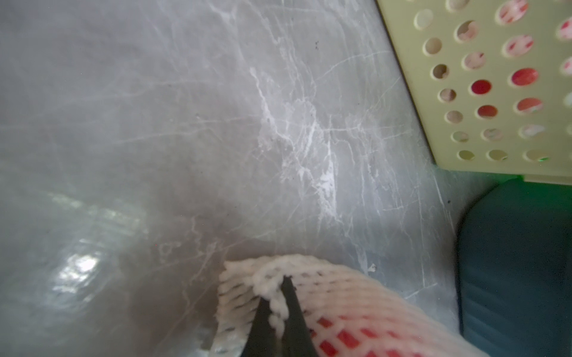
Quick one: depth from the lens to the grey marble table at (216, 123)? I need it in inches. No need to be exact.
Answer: approximately 3 inches
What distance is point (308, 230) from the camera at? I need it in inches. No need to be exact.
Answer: approximately 4 inches
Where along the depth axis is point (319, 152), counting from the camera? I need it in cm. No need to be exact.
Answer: approximately 11 centimeters
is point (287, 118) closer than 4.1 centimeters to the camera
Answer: no
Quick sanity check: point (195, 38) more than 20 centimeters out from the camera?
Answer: no
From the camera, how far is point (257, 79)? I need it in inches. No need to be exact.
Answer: approximately 4 inches
